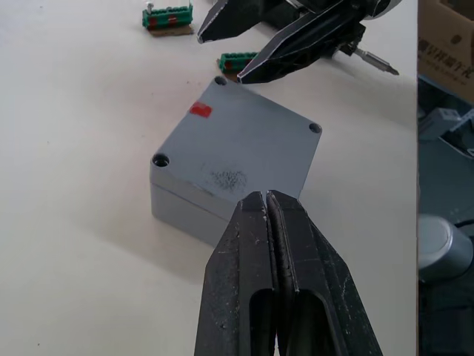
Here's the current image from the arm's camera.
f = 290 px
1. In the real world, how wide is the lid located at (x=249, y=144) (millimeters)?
roughly 71 mm
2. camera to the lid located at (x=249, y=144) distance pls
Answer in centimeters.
Approximately 15.7 cm.
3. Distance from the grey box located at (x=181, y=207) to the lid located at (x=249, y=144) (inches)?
~1.9 in
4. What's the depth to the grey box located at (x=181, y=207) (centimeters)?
About 15.4 cm from the camera.
